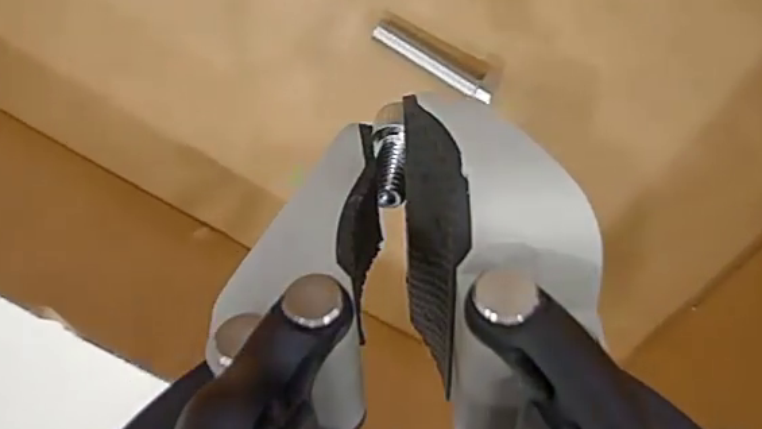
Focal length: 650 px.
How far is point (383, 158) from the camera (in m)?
0.126
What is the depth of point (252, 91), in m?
0.208
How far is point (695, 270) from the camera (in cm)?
21.7
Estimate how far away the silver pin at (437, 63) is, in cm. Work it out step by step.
True span ≈ 4.0 cm
Edges: (377, 25), (491, 98)
Span in pixels = sqrt((491 - 377)^2 + (98 - 25)^2) = 135 px
Depth = focal length * true span / span in pixels = 650 * 4.0 / 135 = 19.3 cm
